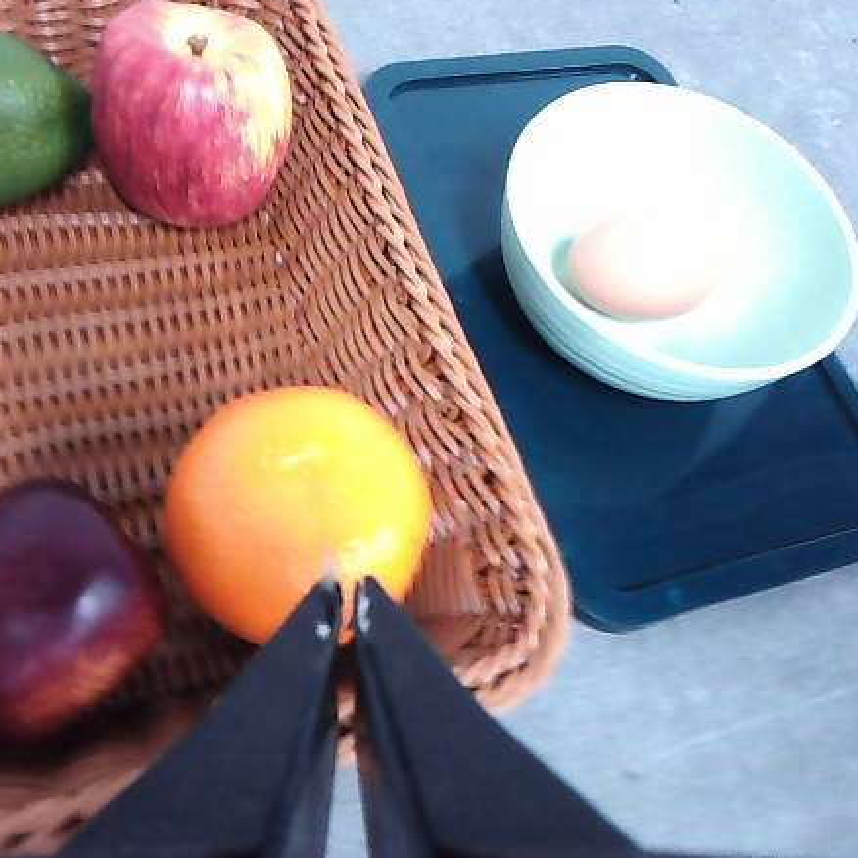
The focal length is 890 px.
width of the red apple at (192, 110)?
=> 7 cm.
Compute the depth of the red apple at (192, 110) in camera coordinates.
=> 29 cm.
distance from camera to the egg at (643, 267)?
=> 37 cm.
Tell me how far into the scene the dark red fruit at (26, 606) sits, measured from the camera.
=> 22 cm.
